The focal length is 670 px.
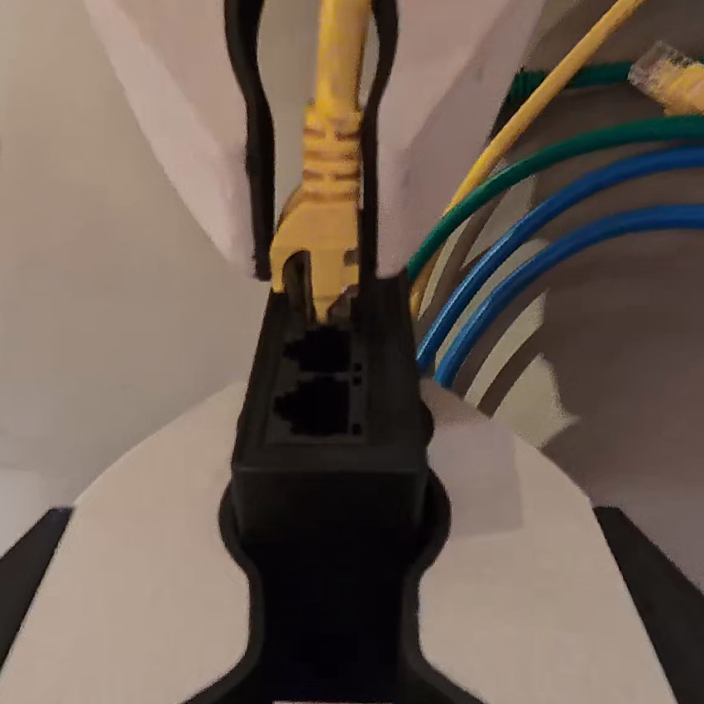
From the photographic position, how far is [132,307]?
0.327 meters

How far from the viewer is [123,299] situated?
0.332 meters

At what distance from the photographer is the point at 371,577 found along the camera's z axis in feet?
0.275

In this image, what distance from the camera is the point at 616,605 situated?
2.95 inches

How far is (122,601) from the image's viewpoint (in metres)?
0.075

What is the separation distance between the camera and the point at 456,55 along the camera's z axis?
3.65 inches

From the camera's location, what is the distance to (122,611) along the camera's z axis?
0.073 meters

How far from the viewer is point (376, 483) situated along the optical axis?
0.078 m

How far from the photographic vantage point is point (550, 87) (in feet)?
0.728
